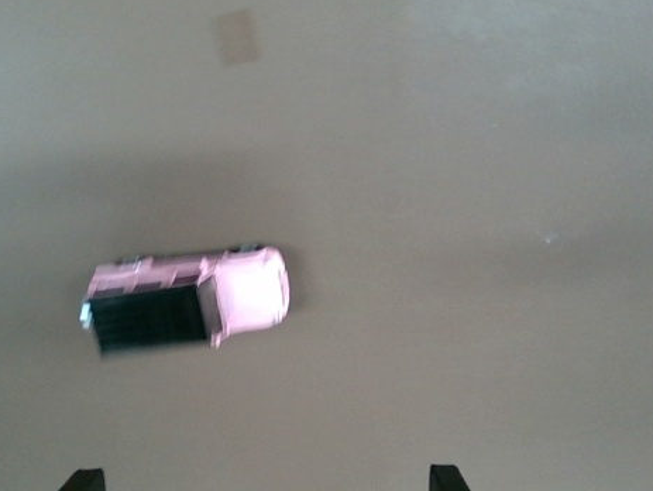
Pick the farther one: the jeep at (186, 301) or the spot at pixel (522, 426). The spot at pixel (522, 426).
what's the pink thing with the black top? a toy car
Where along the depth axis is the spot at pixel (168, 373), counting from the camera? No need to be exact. Approx. 40cm.
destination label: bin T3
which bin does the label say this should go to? the label says it should go to bin T3.
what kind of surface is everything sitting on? it's a plain, flat greyish-beige surface with a few faint marks.
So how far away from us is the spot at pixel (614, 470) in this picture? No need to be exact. Approx. 44cm.
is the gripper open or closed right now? it's open
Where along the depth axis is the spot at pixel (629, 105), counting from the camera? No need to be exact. Approx. 36cm.
